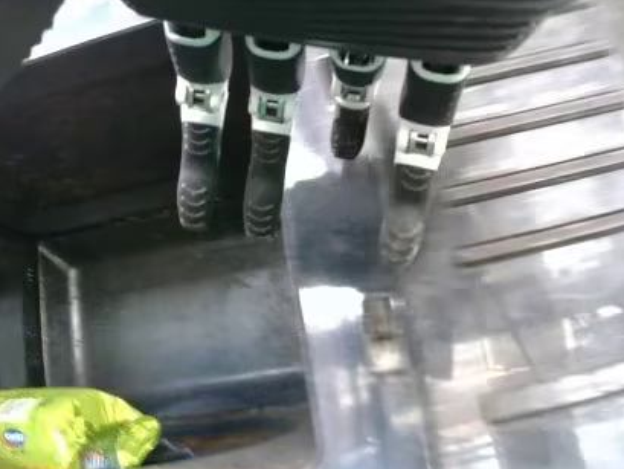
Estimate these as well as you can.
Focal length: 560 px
**Question:** What's the camera depth reading for the packet at pixel [48, 433], in centimetres? Number only.
**Answer:** 25.3

**Question:** depth of the point at [478, 364]
Measure in centimetres. Number only.
**Answer:** 15.4

**Question:** Which is closer to the camera if you compare the point at [427, 410] and the point at [73, 97]?
**Answer:** point at [427, 410]

**Question:** Which of the point at [84, 251] and the point at [586, 404] is at the front, depth-wise?
**Answer:** point at [586, 404]

**Question:** how about the point at [571, 307], is it farther than 10 cm from the camera
Reply YES or NO.
**Answer:** YES

**Question:** Estimate the real-world distance between the point at [586, 404] and the packet at pixel [48, 433]. Measure in centimetres. Number only.
**Answer:** 24.0

**Question:** In the actual world, the point at [478, 364] is how far from the point at [427, 410], in centimetres? Number only.
**Answer:** 2.1

